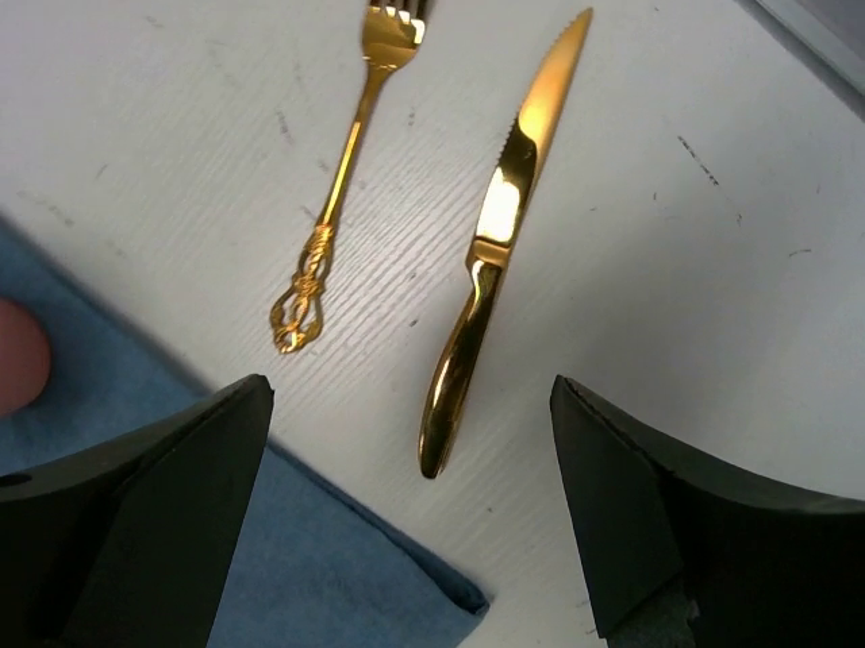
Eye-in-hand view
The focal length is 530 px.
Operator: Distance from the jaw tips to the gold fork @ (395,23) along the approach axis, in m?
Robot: About 0.168m, forward only.
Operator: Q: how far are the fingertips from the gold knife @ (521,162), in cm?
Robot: That's about 12.9cm.
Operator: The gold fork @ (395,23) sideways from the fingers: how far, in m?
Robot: It's 0.011m to the left.
